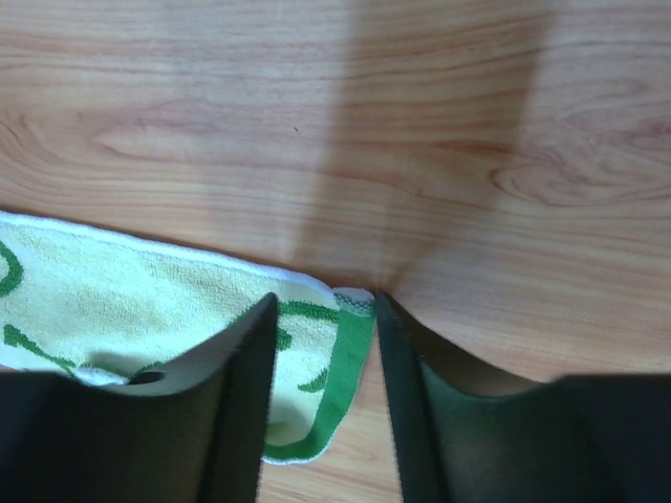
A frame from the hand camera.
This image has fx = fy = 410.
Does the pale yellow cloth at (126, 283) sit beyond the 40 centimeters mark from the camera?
nope

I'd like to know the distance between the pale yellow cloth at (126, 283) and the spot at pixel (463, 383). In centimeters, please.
Approximately 15.8 centimeters.

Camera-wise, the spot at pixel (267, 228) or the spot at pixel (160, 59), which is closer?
The spot at pixel (160, 59) is in front.

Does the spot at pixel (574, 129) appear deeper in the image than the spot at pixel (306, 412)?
nope

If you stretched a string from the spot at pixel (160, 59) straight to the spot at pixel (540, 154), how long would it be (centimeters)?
Roughly 10.4 centimeters.

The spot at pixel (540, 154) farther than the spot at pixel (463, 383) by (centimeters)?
Around 2.9 centimeters deeper.

